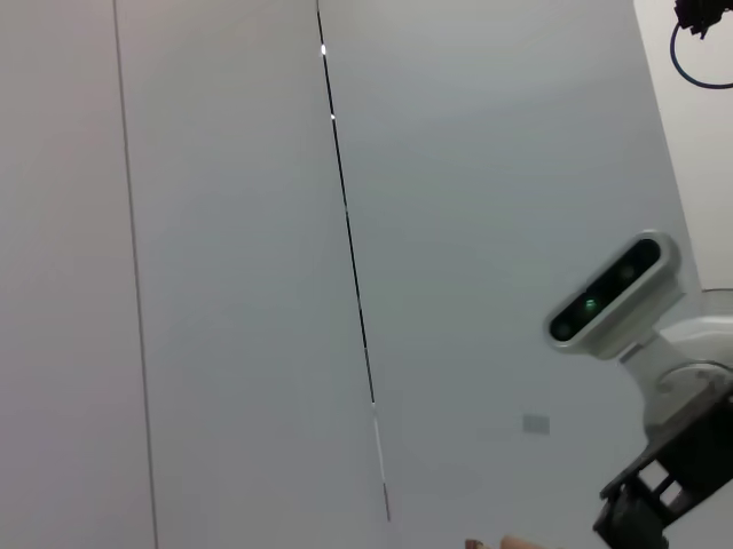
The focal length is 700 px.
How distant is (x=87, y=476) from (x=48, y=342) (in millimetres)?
95

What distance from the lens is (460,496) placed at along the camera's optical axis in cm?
85.3

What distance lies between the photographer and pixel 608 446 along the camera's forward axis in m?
0.789

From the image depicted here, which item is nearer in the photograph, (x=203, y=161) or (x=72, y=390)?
(x=72, y=390)

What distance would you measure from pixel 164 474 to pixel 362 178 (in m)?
0.510

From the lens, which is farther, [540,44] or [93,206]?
[540,44]

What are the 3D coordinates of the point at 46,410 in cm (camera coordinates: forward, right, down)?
(45.8, -20.3, 8.6)

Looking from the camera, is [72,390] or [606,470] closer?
[72,390]

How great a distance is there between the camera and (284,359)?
0.731 metres

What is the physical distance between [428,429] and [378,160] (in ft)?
1.170

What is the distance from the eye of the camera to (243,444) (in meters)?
0.640

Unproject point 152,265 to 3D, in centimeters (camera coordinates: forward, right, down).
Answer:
(57.7, -17.0, -1.0)

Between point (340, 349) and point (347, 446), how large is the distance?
116mm

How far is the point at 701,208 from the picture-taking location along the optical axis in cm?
213.5

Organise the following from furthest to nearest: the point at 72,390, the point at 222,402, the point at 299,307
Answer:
the point at 299,307 > the point at 222,402 > the point at 72,390

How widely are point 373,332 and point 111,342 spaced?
44.7 centimetres

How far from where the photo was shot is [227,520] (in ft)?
1.971

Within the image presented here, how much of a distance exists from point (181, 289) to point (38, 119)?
0.177m

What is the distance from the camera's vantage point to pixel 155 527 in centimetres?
52.6

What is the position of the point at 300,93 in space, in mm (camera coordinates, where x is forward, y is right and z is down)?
(886, -74, -234)

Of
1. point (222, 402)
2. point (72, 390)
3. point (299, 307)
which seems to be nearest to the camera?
point (72, 390)

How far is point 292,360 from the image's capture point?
0.745 m

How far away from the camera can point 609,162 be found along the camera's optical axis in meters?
0.809
